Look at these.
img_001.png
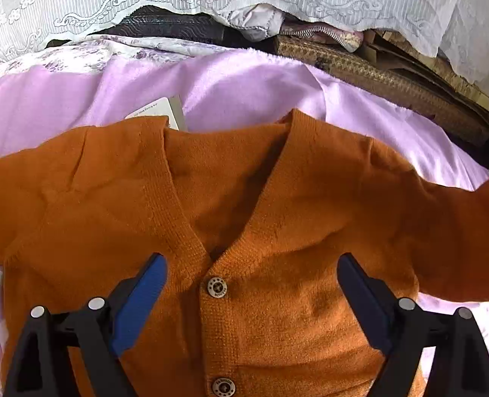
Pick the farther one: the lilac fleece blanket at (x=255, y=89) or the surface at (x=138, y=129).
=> lilac fleece blanket at (x=255, y=89)
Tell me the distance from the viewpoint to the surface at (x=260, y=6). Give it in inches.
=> 11.5
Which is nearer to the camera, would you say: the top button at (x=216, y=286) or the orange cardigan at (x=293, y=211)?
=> top button
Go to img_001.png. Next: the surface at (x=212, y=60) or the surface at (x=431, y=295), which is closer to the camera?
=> surface at (x=431, y=295)
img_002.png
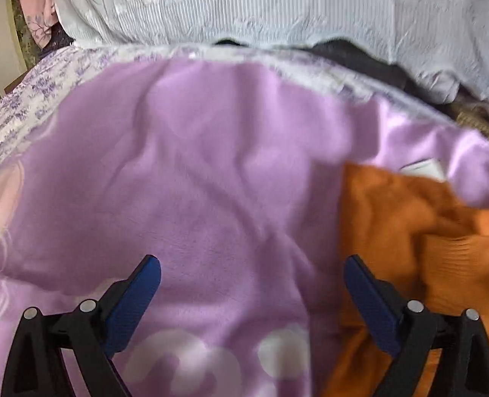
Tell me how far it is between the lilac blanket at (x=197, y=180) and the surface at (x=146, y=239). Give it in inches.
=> 2.3
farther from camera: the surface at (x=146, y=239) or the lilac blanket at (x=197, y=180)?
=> lilac blanket at (x=197, y=180)
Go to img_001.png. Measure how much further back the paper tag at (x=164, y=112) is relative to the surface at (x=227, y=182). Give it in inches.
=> 1.3
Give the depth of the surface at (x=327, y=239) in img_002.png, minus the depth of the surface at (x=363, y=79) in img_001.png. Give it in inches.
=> -8.3
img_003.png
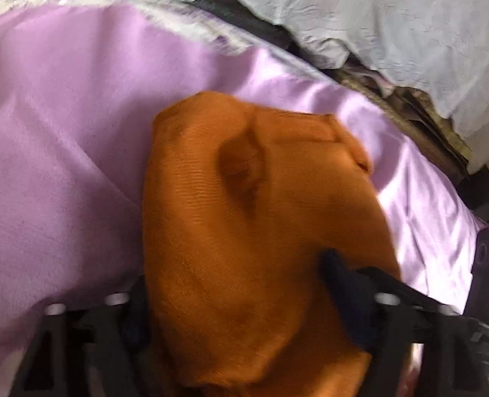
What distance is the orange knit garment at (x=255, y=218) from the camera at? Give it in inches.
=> 4.2
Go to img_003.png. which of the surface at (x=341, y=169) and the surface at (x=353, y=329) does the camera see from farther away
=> surface at (x=341, y=169)
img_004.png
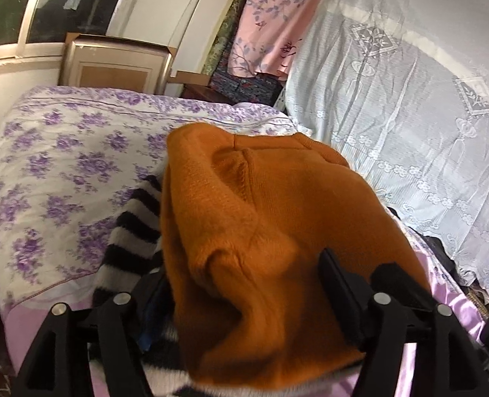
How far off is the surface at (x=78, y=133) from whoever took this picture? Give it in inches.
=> 13.2
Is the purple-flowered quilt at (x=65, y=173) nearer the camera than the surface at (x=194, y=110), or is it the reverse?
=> purple-flowered quilt at (x=65, y=173)
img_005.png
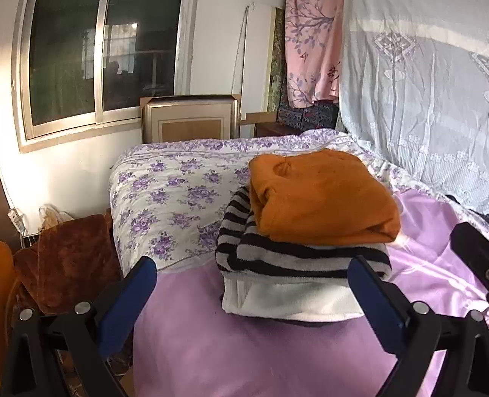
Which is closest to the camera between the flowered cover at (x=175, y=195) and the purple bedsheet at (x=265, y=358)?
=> purple bedsheet
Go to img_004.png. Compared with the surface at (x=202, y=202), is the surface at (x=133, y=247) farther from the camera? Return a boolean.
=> True
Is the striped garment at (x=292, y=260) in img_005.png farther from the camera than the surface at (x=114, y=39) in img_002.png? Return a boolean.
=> False
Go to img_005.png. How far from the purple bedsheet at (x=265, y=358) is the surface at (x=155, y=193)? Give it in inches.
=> 16.5
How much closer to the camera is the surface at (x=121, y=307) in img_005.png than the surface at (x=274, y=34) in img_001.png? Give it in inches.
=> 10.4
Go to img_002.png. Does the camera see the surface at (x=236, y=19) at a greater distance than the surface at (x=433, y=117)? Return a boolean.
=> True
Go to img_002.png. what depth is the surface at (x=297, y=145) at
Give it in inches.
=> 7.6
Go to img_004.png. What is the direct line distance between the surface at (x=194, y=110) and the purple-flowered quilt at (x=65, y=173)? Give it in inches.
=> 17.5
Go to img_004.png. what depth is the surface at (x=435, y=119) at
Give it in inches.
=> 21.9
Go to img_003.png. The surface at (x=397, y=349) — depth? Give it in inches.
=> 1.9
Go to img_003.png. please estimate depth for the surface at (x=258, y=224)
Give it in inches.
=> 4.2
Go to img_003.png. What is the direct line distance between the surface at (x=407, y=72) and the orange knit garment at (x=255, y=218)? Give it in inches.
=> 18.9
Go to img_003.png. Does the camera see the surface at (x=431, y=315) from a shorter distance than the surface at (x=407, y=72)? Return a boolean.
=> True
